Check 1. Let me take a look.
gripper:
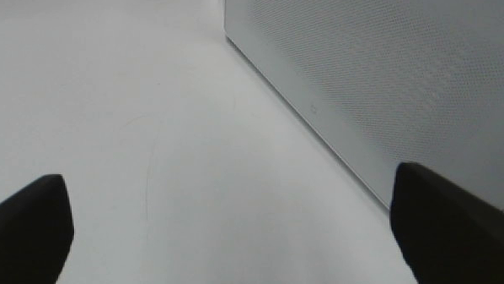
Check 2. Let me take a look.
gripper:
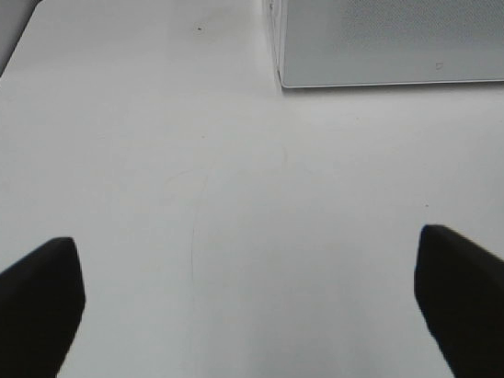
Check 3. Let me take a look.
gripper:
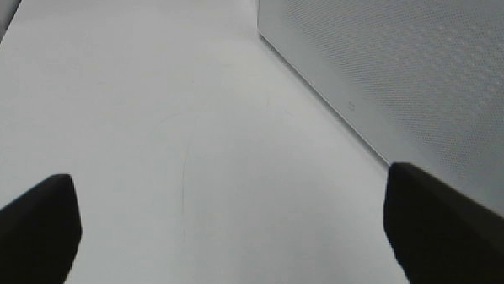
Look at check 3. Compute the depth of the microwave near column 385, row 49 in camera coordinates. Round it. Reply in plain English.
Depth: 14 in.
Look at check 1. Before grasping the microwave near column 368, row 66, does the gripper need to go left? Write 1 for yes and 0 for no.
0
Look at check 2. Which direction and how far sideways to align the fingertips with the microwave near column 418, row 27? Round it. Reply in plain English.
It comes to 7 in to the right.
